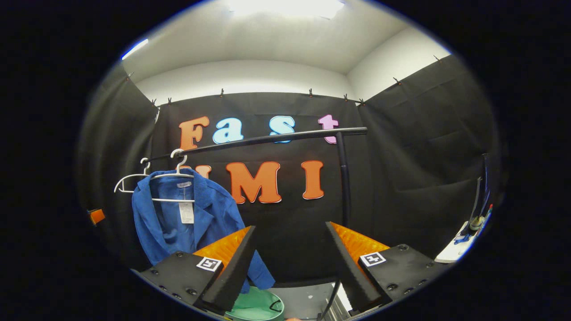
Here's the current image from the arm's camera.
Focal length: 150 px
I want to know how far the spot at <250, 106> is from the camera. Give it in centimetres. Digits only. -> 112
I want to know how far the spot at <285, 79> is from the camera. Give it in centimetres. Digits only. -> 206
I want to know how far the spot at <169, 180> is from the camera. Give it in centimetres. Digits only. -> 40
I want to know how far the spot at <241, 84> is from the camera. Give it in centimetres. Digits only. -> 188
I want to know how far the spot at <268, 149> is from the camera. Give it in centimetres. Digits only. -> 103
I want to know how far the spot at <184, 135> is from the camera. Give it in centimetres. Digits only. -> 94
